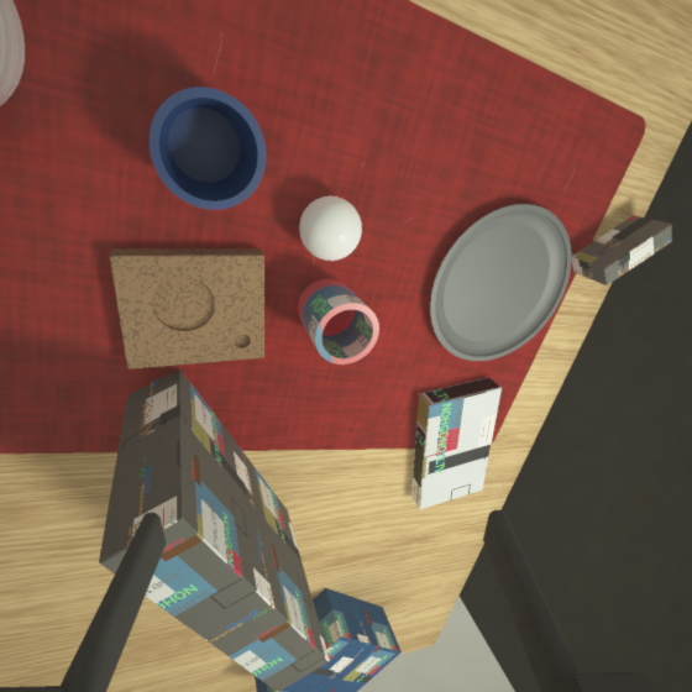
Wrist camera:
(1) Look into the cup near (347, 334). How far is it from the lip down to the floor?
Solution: 48 millimetres
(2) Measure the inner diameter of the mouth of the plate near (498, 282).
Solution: 138 millimetres
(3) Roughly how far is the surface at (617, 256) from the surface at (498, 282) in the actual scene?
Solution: 105 millimetres
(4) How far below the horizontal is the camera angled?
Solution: 56°
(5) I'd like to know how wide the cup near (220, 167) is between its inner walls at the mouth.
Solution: 50 millimetres
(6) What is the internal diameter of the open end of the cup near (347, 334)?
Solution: 39 millimetres
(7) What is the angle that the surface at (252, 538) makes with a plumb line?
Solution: 0°
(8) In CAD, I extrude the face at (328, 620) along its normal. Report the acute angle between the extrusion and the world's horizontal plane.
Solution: 1°
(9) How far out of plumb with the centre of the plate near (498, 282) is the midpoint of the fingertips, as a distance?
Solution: 229 millimetres
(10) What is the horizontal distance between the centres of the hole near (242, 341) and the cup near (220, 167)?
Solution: 131 millimetres
